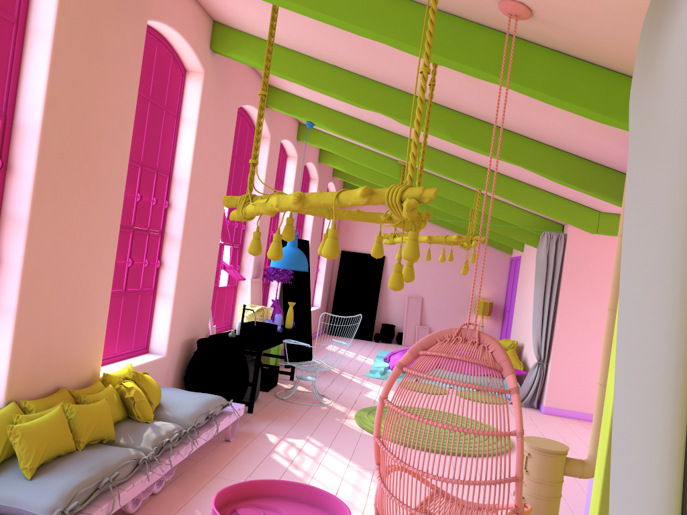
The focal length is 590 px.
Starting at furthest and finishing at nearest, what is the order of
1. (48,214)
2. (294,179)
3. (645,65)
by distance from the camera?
(294,179)
(48,214)
(645,65)

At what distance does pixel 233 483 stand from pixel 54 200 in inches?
101

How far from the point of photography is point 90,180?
428 cm

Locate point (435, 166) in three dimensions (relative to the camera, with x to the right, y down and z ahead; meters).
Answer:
(1.19, -1.26, 7.69)

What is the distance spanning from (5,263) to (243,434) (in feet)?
10.3

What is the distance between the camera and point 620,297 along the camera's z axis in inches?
57.0

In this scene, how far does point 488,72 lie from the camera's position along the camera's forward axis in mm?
3640

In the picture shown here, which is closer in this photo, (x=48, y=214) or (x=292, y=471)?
(x=48, y=214)

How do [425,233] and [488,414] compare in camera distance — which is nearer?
[488,414]

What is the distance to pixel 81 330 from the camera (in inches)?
174

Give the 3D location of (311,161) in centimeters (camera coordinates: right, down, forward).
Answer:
(-61, -197, 1142)

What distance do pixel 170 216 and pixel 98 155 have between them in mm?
1709

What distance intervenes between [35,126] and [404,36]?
2359 mm

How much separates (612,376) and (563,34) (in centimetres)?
193

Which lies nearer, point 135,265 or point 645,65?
point 645,65

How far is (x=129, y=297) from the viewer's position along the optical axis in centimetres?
553

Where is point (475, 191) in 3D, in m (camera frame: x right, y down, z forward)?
(2.13, -1.18, 9.60)

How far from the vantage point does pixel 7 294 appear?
370cm

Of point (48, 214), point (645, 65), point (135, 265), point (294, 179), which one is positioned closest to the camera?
point (645, 65)

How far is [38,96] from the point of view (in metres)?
3.69

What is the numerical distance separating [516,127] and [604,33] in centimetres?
226

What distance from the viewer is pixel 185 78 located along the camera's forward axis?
6.01 metres

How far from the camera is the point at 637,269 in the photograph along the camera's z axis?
4.65 feet
